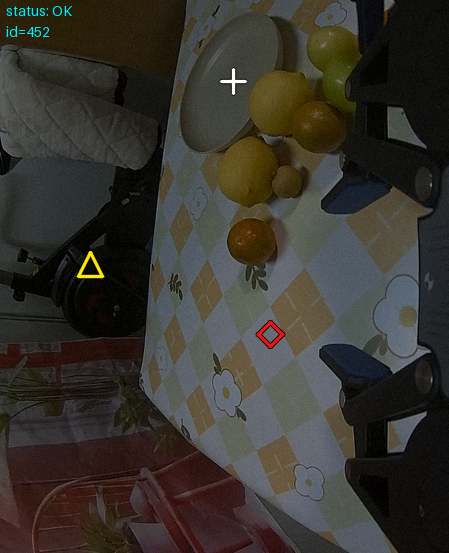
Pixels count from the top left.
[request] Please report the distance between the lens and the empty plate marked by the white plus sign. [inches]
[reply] 14.2in
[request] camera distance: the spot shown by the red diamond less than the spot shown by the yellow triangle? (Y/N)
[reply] Y
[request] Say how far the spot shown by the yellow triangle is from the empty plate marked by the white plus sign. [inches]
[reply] 38.5in
